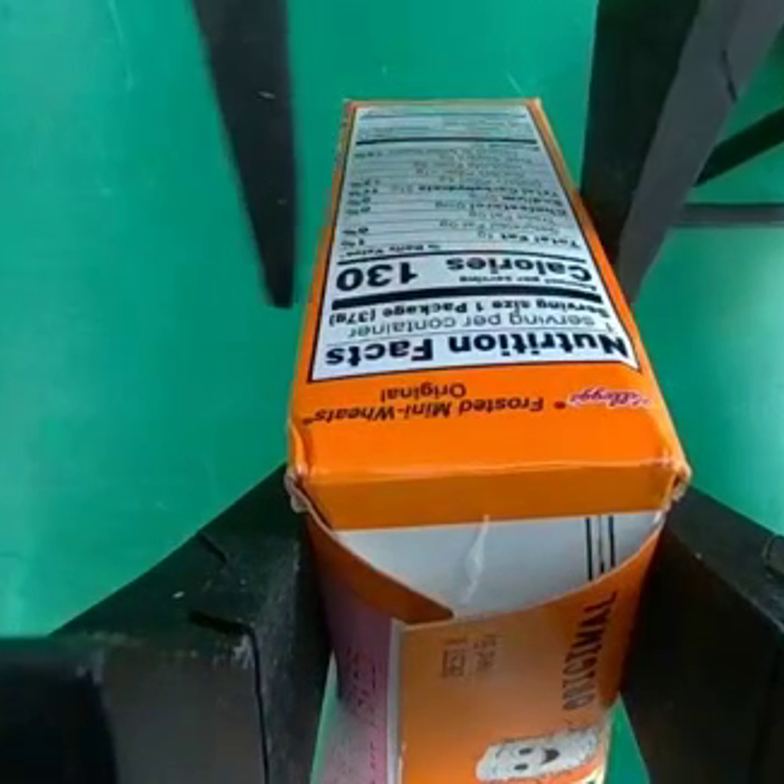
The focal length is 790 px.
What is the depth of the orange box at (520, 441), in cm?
7.1
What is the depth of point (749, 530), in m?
0.077
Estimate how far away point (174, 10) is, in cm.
30.5
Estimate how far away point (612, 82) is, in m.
0.120
